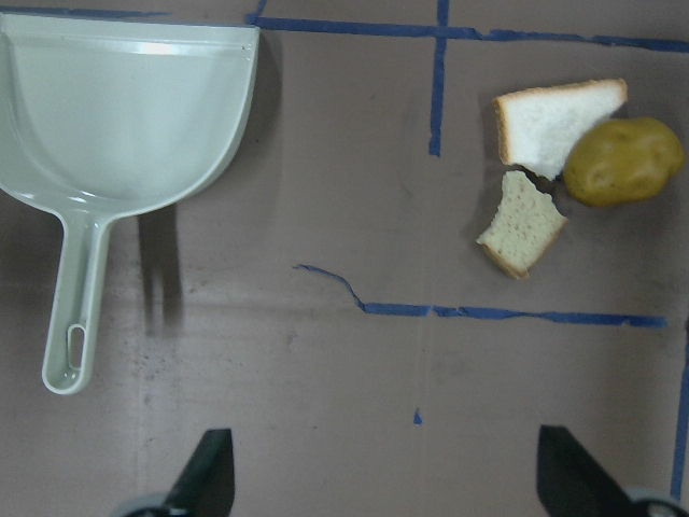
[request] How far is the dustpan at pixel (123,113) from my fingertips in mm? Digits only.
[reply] 382
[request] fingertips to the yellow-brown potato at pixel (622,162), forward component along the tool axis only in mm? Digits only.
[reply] 235
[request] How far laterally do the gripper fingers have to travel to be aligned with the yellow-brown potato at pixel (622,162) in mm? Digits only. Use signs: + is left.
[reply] -198
